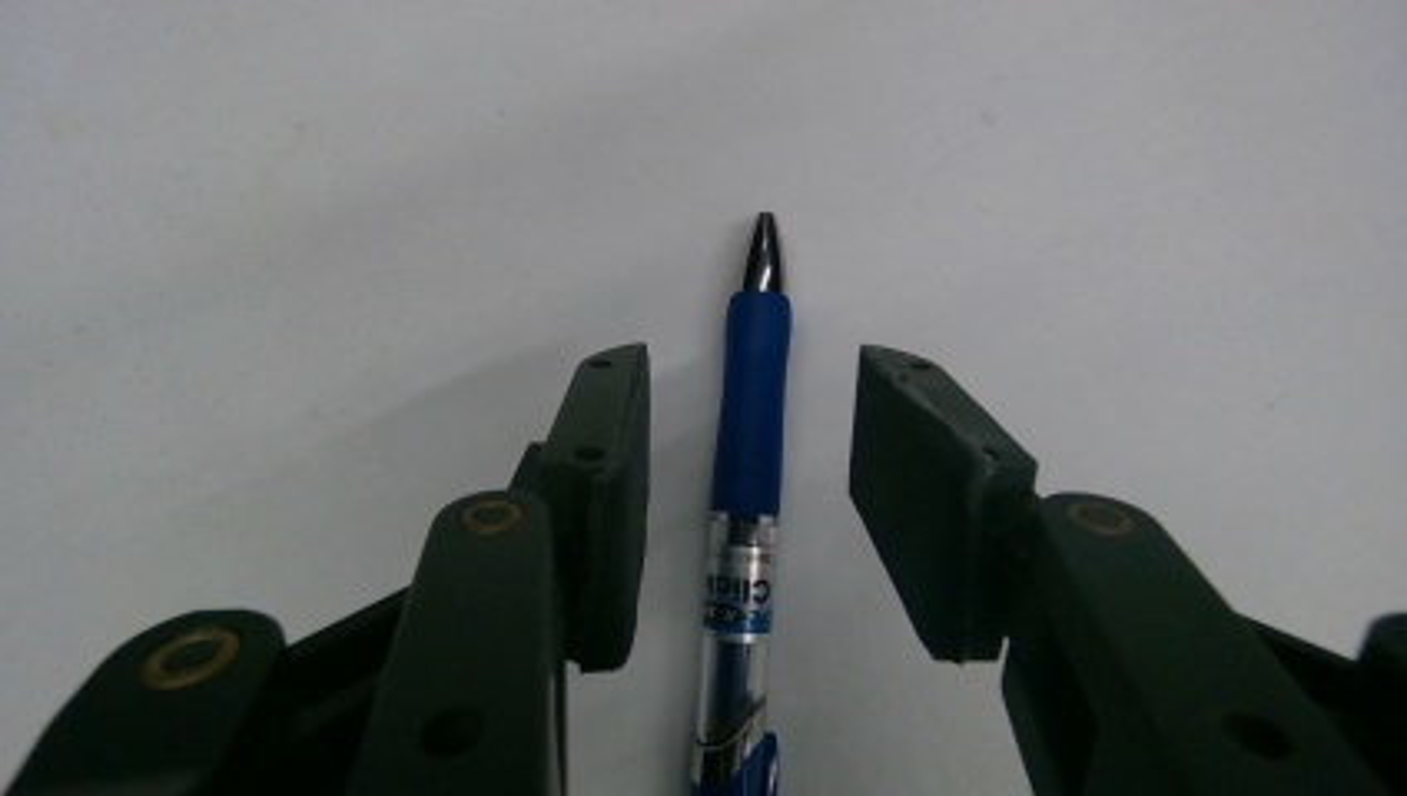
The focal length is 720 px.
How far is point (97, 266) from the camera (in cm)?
12.9
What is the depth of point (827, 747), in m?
0.127
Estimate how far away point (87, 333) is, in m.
0.127
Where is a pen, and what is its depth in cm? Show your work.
Pixel: (735, 744)
Opposite edges: (711, 503), (777, 505)
Size in pixels = √((777 − 711)² + (505 − 503)²) = 66 px
True size ≈ 1.1 cm
Depth = focal length × true size / size in pixels = 720 × 1.1 / 66 = 12.0 cm
